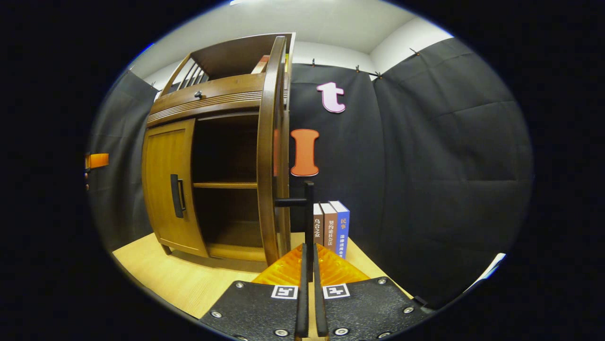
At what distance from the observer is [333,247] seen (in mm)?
458

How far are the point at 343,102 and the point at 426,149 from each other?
2.295 ft

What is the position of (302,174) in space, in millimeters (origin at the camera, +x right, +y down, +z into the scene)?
(-11, 0, 984)

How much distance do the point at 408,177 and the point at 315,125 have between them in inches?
28.65

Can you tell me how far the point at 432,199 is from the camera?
0.591 m

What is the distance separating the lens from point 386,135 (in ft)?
3.204

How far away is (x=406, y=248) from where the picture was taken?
0.689m

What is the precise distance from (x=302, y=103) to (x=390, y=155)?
0.759 m

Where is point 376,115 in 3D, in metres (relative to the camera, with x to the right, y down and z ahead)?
(0.568, -0.518, 0.999)

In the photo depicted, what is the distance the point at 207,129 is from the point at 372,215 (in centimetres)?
115.1

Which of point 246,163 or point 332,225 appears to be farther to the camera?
point 246,163

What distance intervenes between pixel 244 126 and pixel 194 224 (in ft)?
1.478

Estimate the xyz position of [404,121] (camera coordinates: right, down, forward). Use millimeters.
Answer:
(677, -406, 799)

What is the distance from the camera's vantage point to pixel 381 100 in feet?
3.240

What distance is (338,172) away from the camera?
995 mm

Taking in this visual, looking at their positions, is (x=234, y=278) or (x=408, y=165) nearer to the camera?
(x=234, y=278)

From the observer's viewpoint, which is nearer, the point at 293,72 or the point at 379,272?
the point at 379,272

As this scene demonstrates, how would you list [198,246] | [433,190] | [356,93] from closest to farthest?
[198,246], [433,190], [356,93]

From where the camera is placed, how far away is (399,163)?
2.877 feet

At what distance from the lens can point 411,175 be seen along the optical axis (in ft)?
2.516

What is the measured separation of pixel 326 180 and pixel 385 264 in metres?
0.884

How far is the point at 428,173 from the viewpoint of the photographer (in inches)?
24.84

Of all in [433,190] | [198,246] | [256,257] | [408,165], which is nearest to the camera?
[198,246]
